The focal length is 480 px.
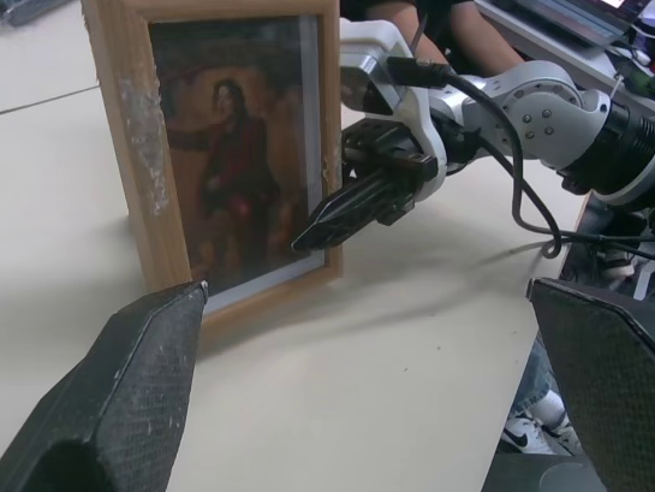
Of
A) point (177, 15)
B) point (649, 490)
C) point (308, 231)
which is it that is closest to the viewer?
point (649, 490)

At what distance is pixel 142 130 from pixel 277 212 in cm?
8.3

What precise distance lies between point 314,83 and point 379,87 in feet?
0.142

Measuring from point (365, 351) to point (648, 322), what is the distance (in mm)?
227

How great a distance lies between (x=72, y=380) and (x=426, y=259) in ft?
1.034

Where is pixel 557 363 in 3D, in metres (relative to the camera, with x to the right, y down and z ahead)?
(0.045, 0.023, 0.092)

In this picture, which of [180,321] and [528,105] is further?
[528,105]

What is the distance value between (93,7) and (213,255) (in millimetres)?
117

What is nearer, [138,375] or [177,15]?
[138,375]

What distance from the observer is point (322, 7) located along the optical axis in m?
0.224

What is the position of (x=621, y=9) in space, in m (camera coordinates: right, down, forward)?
(0.619, -0.499, 1.015)

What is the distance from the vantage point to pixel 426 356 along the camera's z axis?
30.1 centimetres

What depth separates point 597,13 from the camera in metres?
1.031

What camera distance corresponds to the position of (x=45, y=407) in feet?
0.193

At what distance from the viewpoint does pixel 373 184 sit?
0.267 m

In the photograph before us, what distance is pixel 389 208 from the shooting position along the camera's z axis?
274mm

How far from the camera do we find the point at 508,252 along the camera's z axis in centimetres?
39.6

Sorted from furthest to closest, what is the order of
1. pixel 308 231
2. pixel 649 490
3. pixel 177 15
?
pixel 308 231 > pixel 177 15 > pixel 649 490

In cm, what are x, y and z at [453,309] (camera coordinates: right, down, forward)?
(8.9, 4.5, 33.4)

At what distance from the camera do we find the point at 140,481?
0.207 feet

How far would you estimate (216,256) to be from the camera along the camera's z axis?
240mm

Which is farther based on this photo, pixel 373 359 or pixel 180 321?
pixel 373 359

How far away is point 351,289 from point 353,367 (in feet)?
0.189
